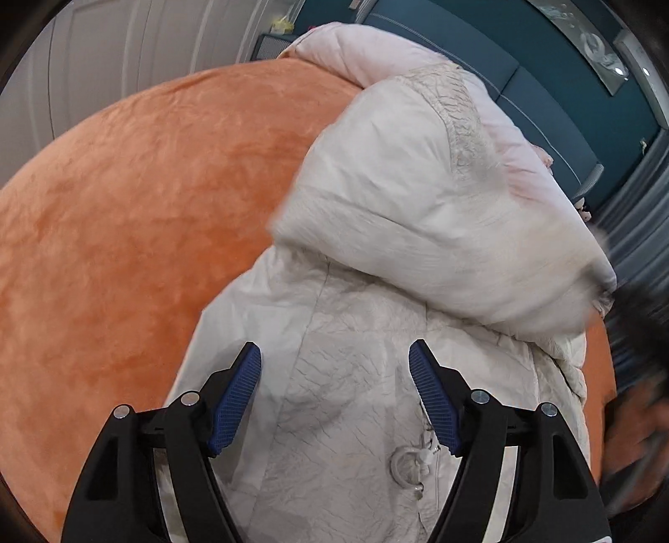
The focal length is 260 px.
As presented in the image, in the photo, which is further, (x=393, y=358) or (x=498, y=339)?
(x=498, y=339)

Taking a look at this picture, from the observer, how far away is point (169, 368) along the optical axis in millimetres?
113

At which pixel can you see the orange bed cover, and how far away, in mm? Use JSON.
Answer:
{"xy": [126, 209], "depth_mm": 142}

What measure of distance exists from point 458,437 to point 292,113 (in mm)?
404

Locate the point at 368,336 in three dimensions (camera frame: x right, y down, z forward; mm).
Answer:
(20, 34, 156)

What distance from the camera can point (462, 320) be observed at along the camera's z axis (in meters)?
0.199

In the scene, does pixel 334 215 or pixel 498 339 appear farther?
pixel 498 339

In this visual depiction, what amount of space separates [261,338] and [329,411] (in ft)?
0.172

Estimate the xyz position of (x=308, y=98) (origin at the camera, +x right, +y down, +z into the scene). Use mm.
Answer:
(-51, -331, 383)

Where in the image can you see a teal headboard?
(523, 84)

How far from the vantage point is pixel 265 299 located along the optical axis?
14.6cm

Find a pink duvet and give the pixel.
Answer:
(356, 50)

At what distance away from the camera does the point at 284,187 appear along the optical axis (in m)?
0.227

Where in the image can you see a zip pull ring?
[408,464]

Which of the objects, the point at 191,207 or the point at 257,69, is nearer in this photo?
the point at 191,207

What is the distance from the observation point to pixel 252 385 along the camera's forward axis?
10.0cm

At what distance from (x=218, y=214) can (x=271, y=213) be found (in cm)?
4.5

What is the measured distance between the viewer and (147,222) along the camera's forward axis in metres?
0.147

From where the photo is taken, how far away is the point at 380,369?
0.145 m

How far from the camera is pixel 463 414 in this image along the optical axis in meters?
0.066

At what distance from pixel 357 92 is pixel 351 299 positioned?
0.634 meters

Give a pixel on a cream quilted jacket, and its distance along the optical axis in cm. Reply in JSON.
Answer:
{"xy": [356, 376], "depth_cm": 13.7}
